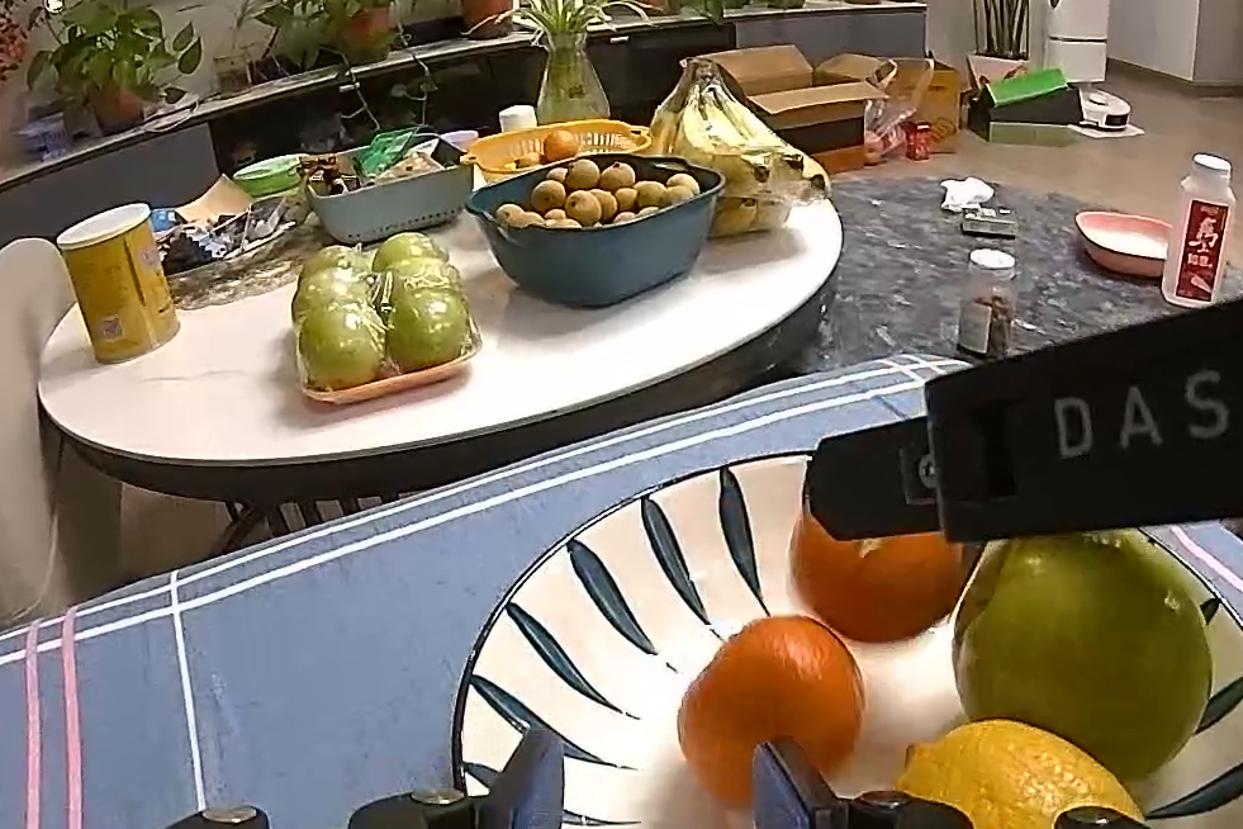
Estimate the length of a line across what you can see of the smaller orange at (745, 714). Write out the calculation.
Actual size ≈ 4.1 cm
Edges: (679, 740), (860, 671)
Apparent size = √((860 - 679)² + (740 - 671)²) = 194 px
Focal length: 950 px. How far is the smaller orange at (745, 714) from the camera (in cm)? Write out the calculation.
Distance = focal length × actual size / apparent size = 950 × 4.1 / 194 = 20.1 cm
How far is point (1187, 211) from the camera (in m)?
0.822
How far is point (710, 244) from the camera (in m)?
0.796
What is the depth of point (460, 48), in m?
2.059
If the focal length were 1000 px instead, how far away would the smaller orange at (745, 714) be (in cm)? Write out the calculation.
Distance = focal length × actual size / apparent size = 1000 × 4.1 / 194 = 21.1 cm
